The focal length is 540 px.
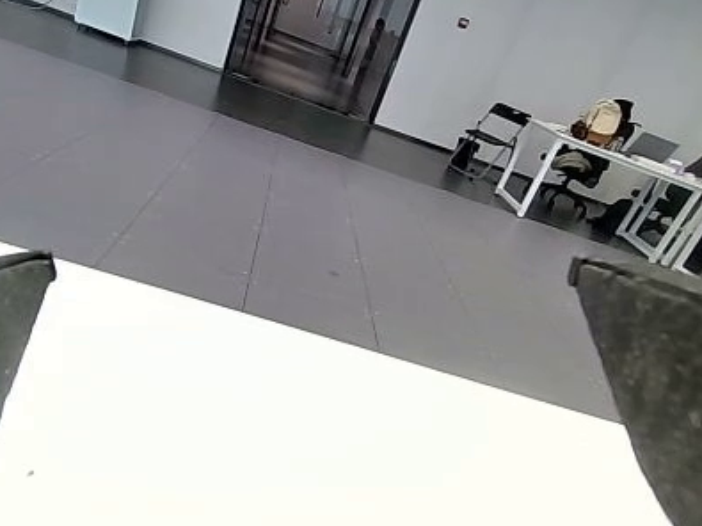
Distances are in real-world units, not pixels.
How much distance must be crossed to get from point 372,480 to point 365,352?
12.3 cm

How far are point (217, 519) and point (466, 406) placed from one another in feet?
0.72

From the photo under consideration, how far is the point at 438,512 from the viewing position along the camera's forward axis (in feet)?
1.04

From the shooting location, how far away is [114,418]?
0.29m

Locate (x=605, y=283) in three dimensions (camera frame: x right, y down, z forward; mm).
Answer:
(40, 3, 89)

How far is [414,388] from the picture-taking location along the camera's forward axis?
414mm

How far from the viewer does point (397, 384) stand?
409 millimetres

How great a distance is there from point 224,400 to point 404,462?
116 millimetres

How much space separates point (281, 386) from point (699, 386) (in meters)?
0.31

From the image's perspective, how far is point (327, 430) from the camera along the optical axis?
33.8 centimetres

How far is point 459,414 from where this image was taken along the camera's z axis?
405 mm

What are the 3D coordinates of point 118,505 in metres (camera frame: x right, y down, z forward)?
(-0.106, 0.110, 0.245)

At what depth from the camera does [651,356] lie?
7.9cm

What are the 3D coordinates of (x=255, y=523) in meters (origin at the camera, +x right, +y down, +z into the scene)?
(-0.047, 0.125, 0.265)

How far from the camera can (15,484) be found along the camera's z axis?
23.3cm

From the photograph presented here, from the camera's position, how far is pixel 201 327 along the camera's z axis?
37.8 cm

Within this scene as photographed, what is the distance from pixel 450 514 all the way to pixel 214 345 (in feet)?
0.59
